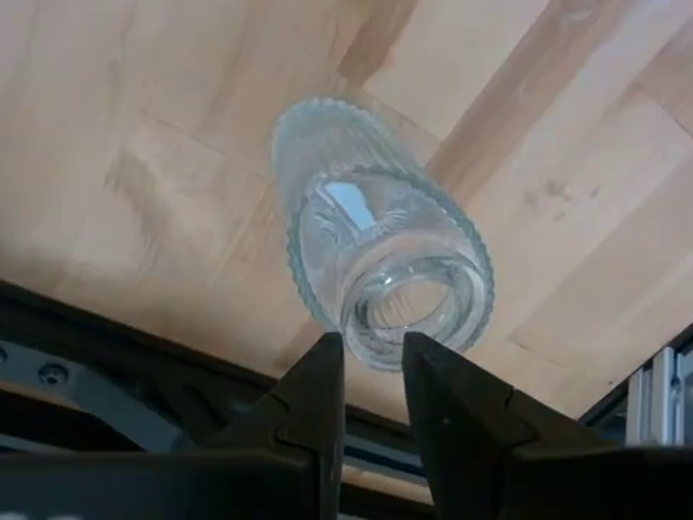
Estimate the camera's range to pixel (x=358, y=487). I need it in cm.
27 cm.

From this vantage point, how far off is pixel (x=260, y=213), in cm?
17 cm.

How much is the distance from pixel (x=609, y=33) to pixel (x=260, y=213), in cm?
14 cm.

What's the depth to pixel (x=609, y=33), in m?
0.16 m.

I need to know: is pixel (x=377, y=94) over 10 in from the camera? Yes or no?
No.

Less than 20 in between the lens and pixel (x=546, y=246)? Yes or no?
Yes.

